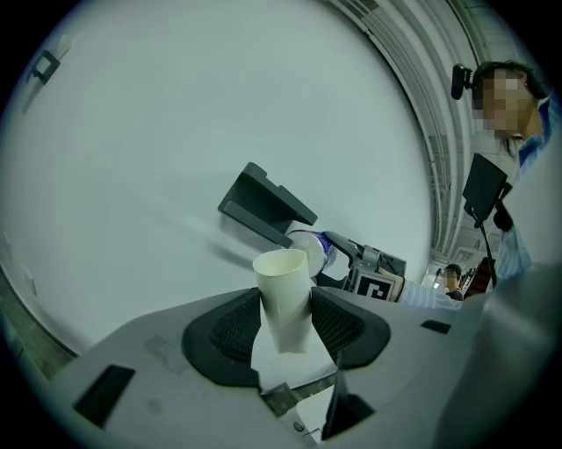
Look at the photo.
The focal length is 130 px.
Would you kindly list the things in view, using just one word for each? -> Cup, gripper, table, marker, people, holder
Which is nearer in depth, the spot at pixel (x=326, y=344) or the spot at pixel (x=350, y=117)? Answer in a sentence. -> Between the spot at pixel (x=326, y=344) and the spot at pixel (x=350, y=117), the one that comes first in depth is the spot at pixel (x=326, y=344).
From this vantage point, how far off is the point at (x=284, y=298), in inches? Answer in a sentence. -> The distance between the lens and the point at (x=284, y=298) is 3.8 inches.
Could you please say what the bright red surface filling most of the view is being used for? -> The surface is white, not red.
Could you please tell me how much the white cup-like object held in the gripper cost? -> Can't tell from the photo.
